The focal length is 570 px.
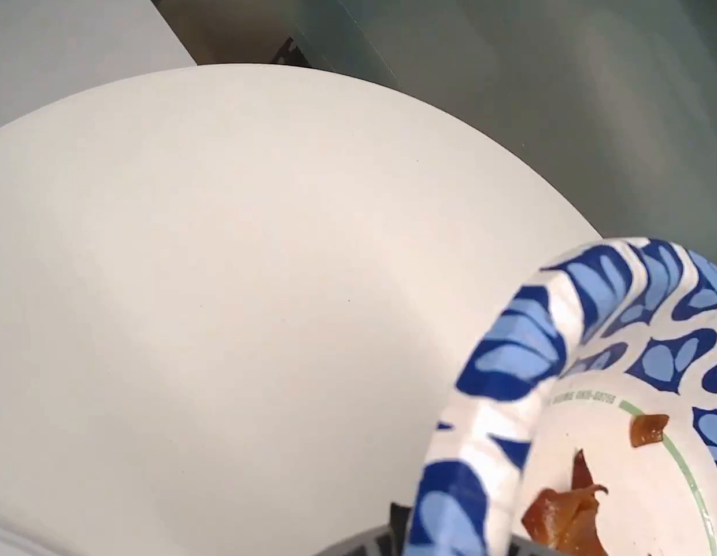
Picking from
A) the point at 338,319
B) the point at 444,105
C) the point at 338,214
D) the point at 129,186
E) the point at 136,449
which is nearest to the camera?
the point at 136,449

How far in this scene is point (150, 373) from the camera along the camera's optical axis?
0.26 meters

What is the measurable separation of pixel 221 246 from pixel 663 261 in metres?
0.24

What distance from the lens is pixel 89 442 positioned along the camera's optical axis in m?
0.23

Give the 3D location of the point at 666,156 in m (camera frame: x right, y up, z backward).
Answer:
(0.378, 0.161, -0.664)

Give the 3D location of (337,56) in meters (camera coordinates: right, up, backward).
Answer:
(-0.034, 0.337, -0.896)

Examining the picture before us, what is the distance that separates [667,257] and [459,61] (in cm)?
70.8

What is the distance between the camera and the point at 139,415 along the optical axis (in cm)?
25.2

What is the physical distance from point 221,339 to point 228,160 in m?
0.11

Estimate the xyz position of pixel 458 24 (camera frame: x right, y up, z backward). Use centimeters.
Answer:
(12.8, 34.0, -76.3)

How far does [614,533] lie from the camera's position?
0.16 metres

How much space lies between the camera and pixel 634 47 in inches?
25.21

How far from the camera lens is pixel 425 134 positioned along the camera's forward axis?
48.5 cm

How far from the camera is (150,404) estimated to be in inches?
10.11

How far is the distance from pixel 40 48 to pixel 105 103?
400mm

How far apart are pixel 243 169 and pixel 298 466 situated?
17.6 centimetres

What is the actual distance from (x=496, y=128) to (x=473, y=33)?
125 millimetres

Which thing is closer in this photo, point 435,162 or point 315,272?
point 315,272

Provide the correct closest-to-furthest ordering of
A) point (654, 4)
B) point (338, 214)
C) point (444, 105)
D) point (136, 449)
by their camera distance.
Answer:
point (136, 449)
point (338, 214)
point (654, 4)
point (444, 105)

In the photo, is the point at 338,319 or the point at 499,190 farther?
the point at 499,190

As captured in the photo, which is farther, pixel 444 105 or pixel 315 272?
pixel 444 105

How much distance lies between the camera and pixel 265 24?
104.0 cm

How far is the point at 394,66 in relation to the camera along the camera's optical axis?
2.782ft
